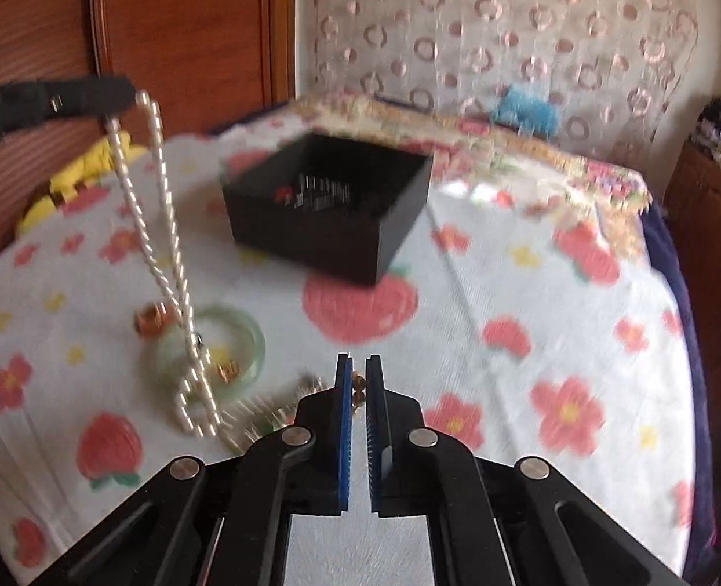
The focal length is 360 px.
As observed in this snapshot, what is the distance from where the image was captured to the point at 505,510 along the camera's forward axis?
0.06 meters

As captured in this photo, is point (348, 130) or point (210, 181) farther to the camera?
point (348, 130)

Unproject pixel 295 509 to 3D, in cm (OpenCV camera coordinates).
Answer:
(-1.4, 4.7, 6.6)

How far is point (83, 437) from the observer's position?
154 mm

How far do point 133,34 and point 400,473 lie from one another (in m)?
1.10

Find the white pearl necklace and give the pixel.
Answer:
(173,233)

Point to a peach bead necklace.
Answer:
(359, 396)

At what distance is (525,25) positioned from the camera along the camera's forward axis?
133.2cm

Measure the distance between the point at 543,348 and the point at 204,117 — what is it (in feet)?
3.97

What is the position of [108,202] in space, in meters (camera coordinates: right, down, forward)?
(-0.294, -0.102, 0.332)

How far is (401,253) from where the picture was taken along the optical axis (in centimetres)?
27.8

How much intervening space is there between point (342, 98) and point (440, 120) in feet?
1.36

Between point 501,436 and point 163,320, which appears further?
point 163,320

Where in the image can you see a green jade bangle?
[245, 346]

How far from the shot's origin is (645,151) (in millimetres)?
1393

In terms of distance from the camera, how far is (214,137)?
3.072 ft

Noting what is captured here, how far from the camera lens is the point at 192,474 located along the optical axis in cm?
6.4

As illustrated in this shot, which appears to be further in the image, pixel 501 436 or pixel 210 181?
pixel 210 181

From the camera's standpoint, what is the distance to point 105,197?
13.43 inches

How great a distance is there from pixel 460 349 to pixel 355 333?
0.218 ft
